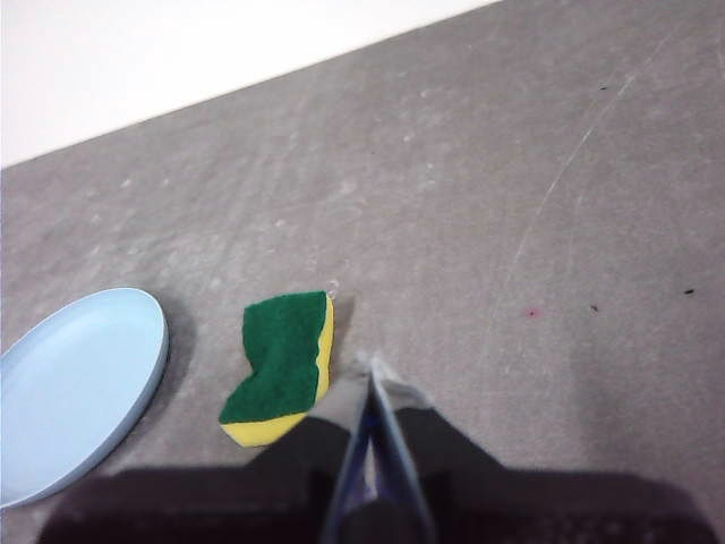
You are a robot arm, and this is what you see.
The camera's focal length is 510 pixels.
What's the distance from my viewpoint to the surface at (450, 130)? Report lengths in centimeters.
51.2 cm.
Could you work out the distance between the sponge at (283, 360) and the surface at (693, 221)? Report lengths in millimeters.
284 mm.
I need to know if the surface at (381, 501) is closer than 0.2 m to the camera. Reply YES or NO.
YES.
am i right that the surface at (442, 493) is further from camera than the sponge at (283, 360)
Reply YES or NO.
NO.
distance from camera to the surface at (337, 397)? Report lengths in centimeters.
10.5 cm.
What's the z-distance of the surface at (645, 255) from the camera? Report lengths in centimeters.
33.2 cm.
